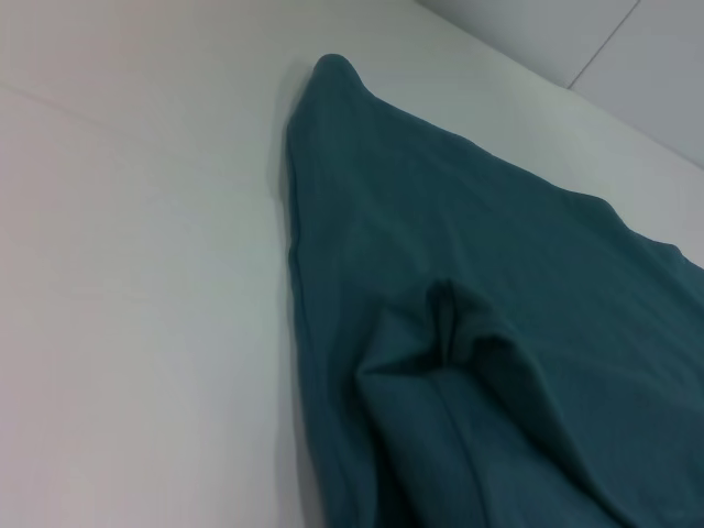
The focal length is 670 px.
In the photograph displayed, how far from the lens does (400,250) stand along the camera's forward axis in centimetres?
36.8

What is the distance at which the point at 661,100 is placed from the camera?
984 millimetres

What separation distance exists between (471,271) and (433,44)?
420mm

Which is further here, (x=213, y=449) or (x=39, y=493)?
(x=213, y=449)

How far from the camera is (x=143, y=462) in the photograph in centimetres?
19.6

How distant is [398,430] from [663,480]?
167 mm

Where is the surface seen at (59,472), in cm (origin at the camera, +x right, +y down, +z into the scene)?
(-7.6, 5.5, 18.2)

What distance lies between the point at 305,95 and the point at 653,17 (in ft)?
2.187

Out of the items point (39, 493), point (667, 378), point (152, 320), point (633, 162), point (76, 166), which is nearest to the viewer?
point (39, 493)

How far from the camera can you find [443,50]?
2.434ft

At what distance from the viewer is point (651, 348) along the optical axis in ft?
1.473

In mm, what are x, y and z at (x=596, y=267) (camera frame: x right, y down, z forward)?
(189, -1, 507)

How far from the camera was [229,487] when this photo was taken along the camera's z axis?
205mm

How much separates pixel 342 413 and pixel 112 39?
249 millimetres

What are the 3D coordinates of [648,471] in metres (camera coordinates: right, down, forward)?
(0.151, 0.101, 0.338)

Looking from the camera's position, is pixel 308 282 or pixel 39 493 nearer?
pixel 39 493

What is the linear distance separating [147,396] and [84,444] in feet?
0.089

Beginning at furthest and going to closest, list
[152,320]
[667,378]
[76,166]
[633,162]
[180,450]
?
[633,162]
[667,378]
[76,166]
[152,320]
[180,450]

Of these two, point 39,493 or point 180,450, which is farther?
point 180,450

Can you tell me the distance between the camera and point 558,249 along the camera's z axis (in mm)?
495

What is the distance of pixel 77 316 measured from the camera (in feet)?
0.730

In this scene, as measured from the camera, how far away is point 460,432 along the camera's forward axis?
274 mm

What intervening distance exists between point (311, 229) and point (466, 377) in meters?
0.104
